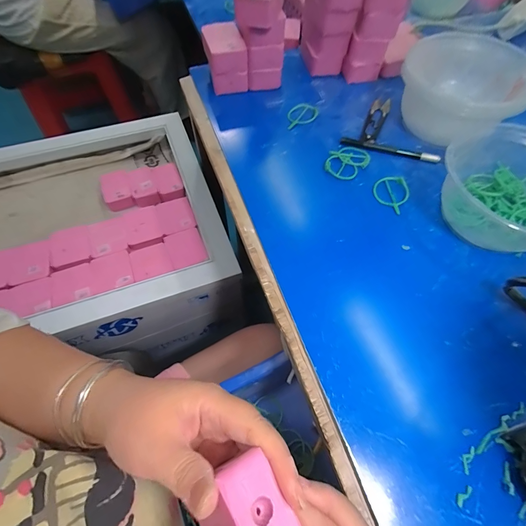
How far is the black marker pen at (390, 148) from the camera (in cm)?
36.7
